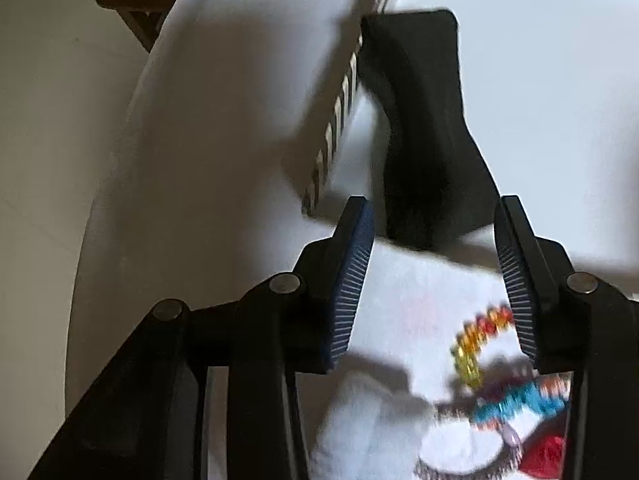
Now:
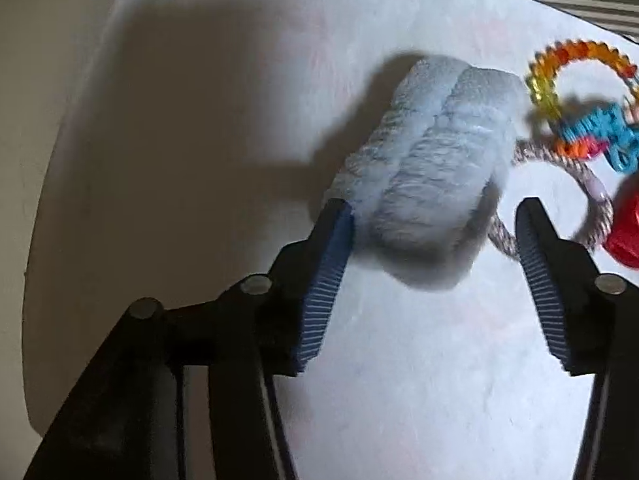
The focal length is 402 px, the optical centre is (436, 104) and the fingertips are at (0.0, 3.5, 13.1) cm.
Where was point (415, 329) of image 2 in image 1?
out of view
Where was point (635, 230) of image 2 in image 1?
[542, 464]
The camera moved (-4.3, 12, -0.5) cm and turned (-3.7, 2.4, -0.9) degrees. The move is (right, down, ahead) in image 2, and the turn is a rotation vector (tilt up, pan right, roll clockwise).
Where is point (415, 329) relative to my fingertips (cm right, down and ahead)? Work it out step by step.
Same point in image 1: out of view, so can't triangulate
Depth by eye ~ 13.9 cm
Right of the camera ~ -0.8 cm
Down from the camera ~ 8.8 cm
From the fingertips = (right, down, depth) - fingertips = (-0.8, 8.8, 13.9) - (0.0, 3.5, 13.1) = (-0.8, 5.3, 0.8) cm
Between the fingers? no
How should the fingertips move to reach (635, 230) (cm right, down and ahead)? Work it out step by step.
Same point in image 1: (542, 464)
Lens distortion: too large to triangulate
Depth by eye ~ 15.8 cm
Right of the camera ~ 8.9 cm
Down from the camera ~ 5.6 cm
From the fingertips = (right, down, depth) - fingertips = (8.9, 5.6, 15.8) - (0.0, 3.5, 13.1) = (8.9, 2.1, 2.7) cm
Between the fingers? no
